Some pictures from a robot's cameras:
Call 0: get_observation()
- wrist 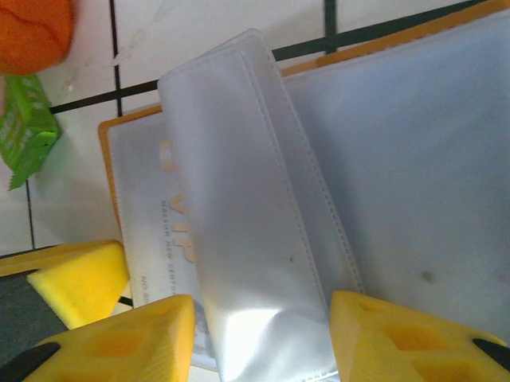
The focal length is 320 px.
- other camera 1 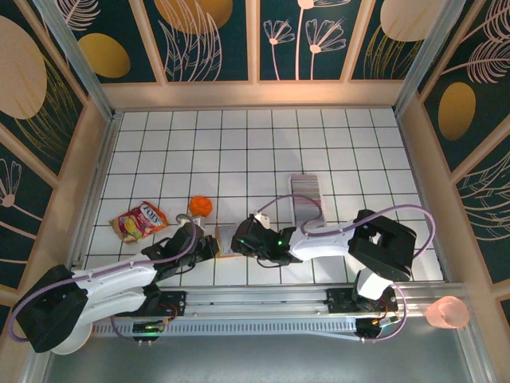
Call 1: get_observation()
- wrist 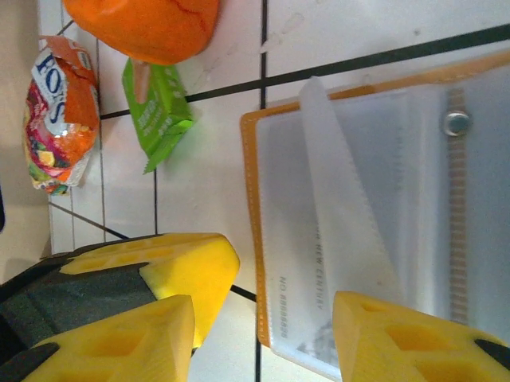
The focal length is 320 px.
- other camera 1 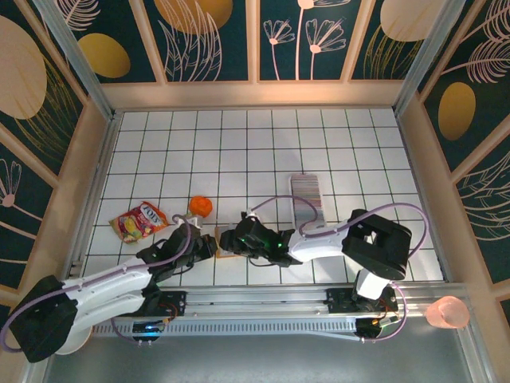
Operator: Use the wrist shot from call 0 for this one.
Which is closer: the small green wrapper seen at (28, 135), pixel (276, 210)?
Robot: pixel (276, 210)
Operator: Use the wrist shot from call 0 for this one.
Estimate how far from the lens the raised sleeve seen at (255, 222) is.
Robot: 8.8 centimeters
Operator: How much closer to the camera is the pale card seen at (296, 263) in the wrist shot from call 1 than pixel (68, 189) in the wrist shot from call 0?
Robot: 5.8 centimeters
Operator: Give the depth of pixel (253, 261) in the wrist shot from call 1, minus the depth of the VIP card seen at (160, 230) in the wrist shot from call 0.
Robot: 3.1 centimeters
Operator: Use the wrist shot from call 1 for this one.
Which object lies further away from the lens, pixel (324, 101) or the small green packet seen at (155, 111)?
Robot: the small green packet seen at (155, 111)
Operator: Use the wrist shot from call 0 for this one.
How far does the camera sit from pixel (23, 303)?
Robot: 10.5 centimeters
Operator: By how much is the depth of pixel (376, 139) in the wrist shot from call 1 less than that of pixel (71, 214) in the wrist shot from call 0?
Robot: 8.3 centimeters
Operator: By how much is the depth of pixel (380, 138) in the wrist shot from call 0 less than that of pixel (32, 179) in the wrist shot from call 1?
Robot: 21.7 centimeters
